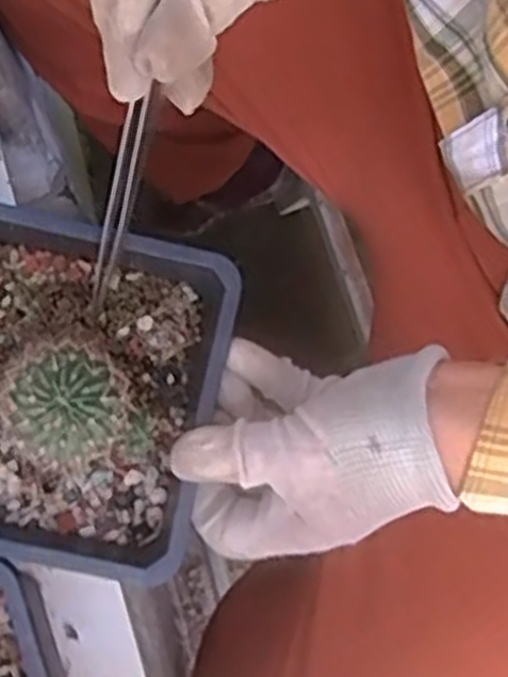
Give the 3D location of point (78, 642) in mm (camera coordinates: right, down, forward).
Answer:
(-92, 155, 459)

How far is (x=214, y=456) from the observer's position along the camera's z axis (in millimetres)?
355

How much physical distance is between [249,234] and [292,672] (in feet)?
2.06

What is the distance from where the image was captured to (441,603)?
1.482ft

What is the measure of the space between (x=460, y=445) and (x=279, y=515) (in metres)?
0.08

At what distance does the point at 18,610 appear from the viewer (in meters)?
0.35

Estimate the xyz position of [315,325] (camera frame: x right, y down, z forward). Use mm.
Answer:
(68, -17, 968)

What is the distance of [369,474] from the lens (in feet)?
1.08

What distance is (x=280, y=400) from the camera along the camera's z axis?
15.30 inches

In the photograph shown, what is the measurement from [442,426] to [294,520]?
2.92 inches

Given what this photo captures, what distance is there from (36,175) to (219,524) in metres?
0.40

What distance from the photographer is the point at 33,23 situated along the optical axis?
54.6 centimetres

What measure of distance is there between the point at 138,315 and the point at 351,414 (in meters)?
0.12

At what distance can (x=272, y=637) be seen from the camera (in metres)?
0.47

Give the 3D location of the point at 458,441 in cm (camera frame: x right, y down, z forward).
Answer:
(7.4, 3.6, 32.4)

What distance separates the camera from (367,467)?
330 millimetres

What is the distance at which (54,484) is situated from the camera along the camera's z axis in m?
0.39

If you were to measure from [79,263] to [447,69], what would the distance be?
0.637ft
